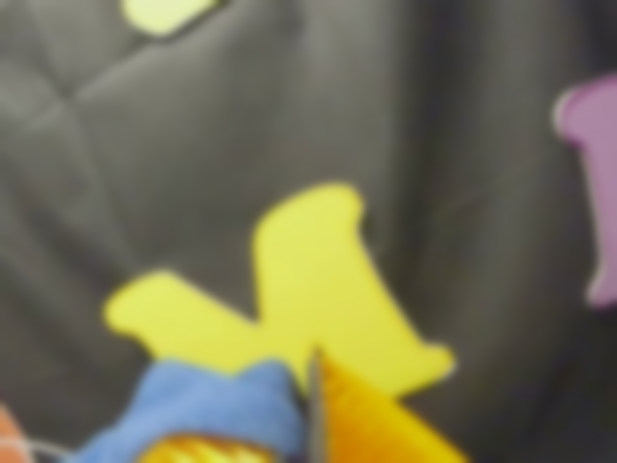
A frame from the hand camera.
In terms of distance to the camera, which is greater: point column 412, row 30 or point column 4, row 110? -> point column 4, row 110
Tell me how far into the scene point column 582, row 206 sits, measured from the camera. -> 43.2cm
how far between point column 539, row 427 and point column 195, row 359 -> 46.6cm
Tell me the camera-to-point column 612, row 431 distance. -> 49.9cm
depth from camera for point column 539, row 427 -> 49.2cm
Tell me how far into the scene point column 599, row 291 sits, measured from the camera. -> 45.0cm
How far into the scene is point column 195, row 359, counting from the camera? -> 52.0cm
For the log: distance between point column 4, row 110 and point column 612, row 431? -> 107.8cm
